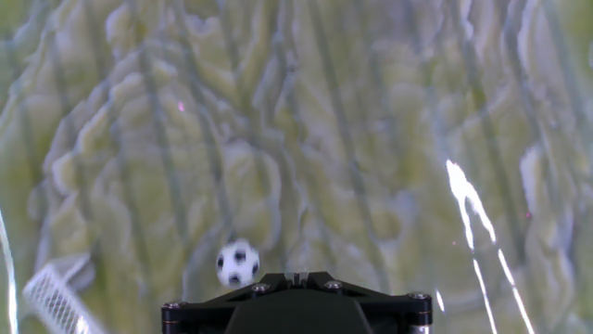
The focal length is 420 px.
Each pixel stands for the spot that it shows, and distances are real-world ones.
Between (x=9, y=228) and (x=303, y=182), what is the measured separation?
0.868 ft

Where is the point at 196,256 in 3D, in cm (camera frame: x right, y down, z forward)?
(-9.1, 7.3, 36.9)

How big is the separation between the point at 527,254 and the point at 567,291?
46mm

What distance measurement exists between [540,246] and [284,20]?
29.6 cm

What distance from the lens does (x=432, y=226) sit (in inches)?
14.25

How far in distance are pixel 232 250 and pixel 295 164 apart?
0.09 m

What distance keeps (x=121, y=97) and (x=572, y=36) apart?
0.40 metres

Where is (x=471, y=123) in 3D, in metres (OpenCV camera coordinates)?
(0.149, -0.043, 0.364)

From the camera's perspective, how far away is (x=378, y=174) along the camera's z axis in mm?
365

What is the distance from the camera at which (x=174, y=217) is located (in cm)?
37.0

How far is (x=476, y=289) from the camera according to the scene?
0.36 m

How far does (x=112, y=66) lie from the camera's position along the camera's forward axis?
0.38m

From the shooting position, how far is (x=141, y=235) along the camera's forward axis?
0.37 meters

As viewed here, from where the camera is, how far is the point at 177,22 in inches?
14.74

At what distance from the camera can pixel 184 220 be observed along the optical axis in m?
0.37

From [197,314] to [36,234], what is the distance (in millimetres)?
322

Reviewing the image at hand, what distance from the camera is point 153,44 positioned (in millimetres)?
374

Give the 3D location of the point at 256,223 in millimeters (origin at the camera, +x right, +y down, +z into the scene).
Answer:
(-39, 44, 368)
